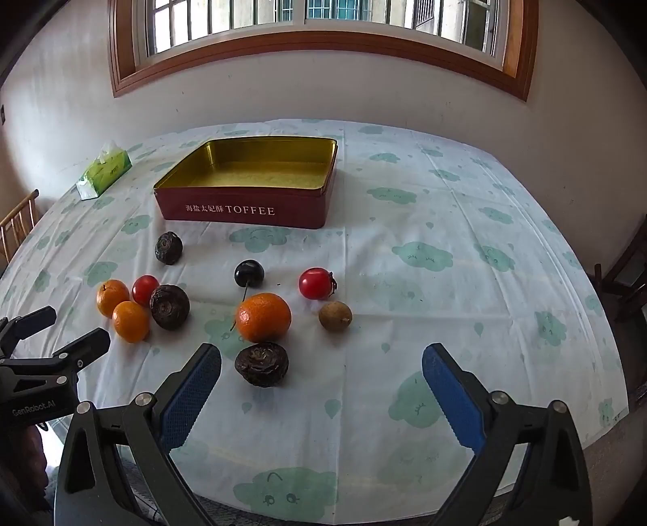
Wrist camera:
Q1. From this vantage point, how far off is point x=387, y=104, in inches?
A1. Around 24.2 in.

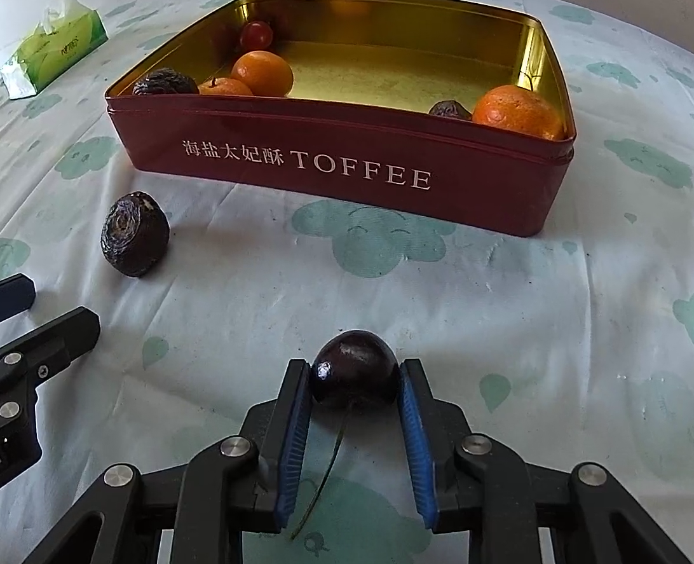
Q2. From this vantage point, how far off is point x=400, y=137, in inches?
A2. Around 5.5 in.

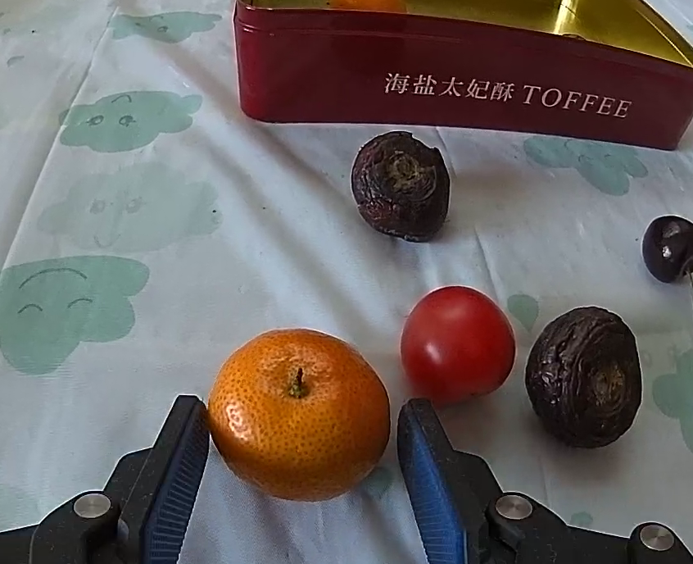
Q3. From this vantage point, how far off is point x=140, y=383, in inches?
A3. Around 5.2 in.

